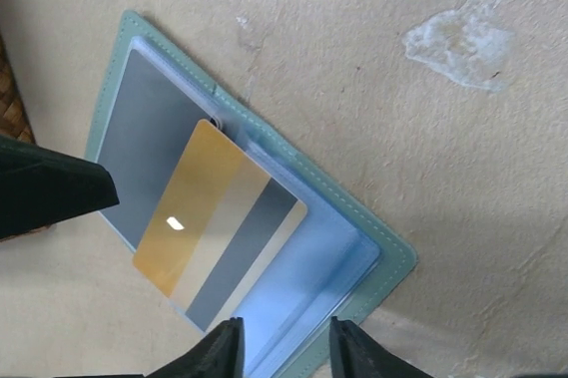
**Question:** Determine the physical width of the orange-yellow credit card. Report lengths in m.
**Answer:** 0.055 m.

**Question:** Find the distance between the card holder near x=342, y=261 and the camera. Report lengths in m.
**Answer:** 0.161 m.

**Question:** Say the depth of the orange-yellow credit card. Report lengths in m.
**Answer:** 0.178 m.

